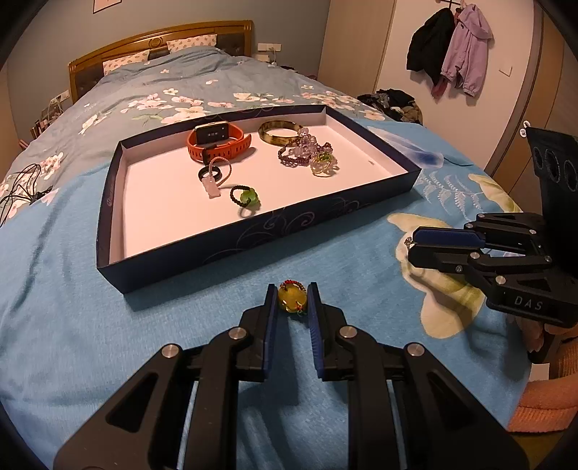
1. Let me know the depth of the surface at (x=156, y=301). Measure in centimeters. A rough figure will do.
12
2. Let me know the depth of the surface at (x=271, y=338). Measure in centimeters. A rough figure will do.
8
3. Let me know the depth of the surface at (x=272, y=228). Measure in centimeters. A rough figure will do.
15
